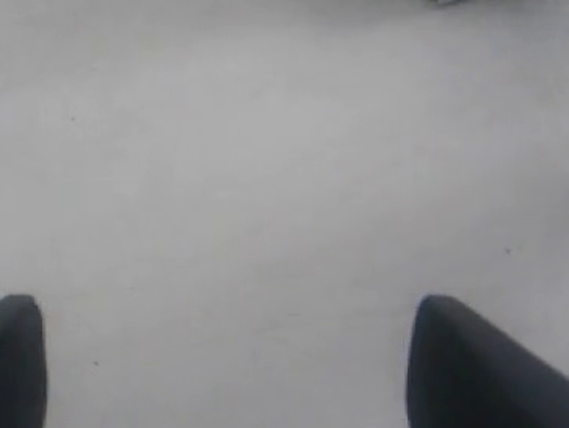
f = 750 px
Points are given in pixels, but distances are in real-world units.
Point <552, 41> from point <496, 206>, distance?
0.148 m
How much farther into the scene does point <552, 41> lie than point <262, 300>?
0.136 m
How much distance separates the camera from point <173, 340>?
0.364 m
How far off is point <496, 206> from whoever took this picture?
0.441 m
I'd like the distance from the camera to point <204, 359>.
0.362 m
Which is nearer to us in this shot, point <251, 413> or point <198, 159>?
point <251, 413>
